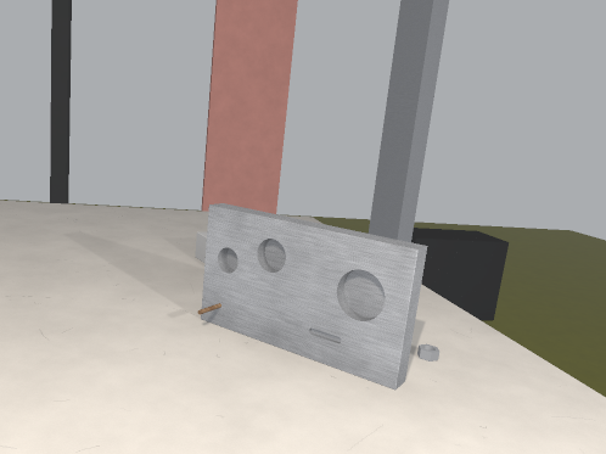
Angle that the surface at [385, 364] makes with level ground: 90 degrees
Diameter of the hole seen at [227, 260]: 0.9 in
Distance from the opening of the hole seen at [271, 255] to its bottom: 0.4 in
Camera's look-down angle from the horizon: 11 degrees
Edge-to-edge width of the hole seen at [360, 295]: 1.6 in
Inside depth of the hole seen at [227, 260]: 0.5 in
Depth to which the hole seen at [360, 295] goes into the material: 0.5 in
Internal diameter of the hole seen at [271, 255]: 1.1 in
